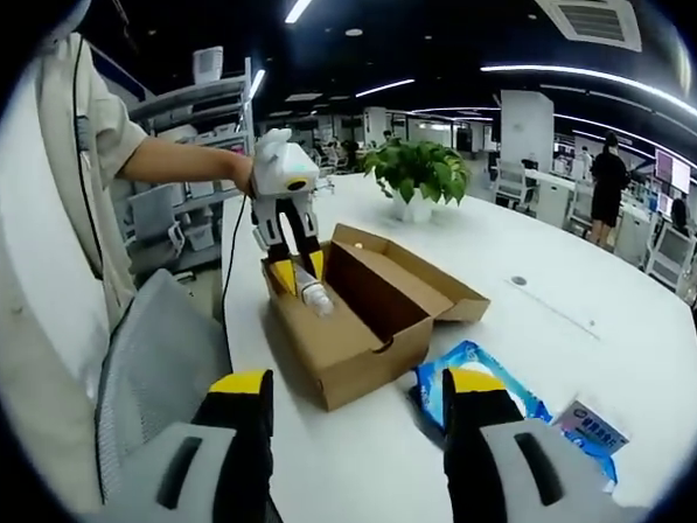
<question>distance from camera to pixel (436,120), in centimeters? No need to be exact. Leave out the unit.</question>
<answer>544</answer>
<question>distance from camera to pixel (330,148), in centimeters? No need to be exact. Leave out the unit.</question>
<answer>595</answer>
<question>distance from camera to pixel (402,357), in centimeters? No need to be exact. Leave out the unit.</question>
<answer>28</answer>
<question>distance from camera to pixel (431,150), in centimeters? No need to be exact. Leave out the unit.</question>
<answer>69</answer>
